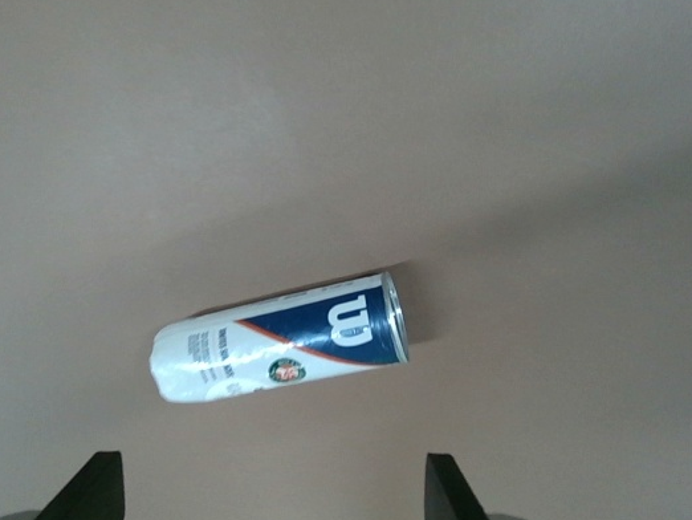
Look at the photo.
| up-down alignment to the can at 342,328, tool frame | Up by 1.3 cm |
| left/right shift for the can at 342,328 | Right by 3.7 cm |
| forward distance from the jaw tips along the approach axis to the can at 342,328 | 22.1 cm |
